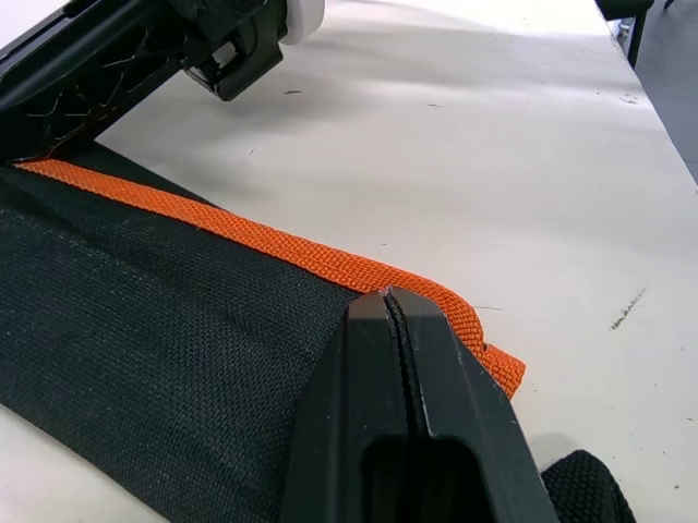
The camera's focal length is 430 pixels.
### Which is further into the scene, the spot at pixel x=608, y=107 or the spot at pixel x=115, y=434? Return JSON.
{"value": "spot at pixel x=608, y=107"}

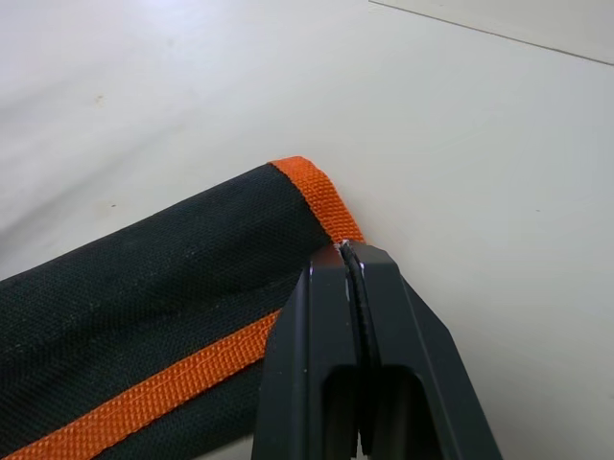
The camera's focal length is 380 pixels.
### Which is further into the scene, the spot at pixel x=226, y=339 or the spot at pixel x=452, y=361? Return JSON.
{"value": "spot at pixel x=226, y=339"}

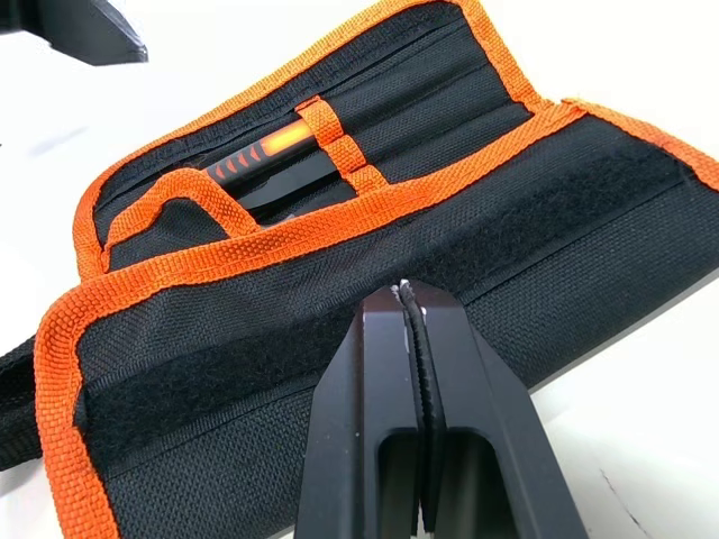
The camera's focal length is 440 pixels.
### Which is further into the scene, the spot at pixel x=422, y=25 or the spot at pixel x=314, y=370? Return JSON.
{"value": "spot at pixel x=422, y=25"}

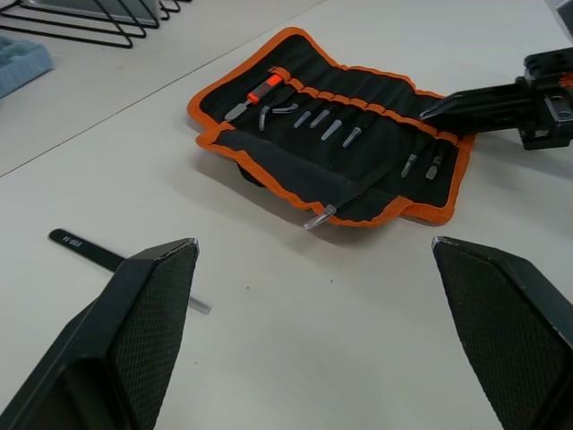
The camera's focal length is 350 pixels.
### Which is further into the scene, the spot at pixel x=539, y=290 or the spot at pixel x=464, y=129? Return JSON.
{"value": "spot at pixel x=464, y=129"}

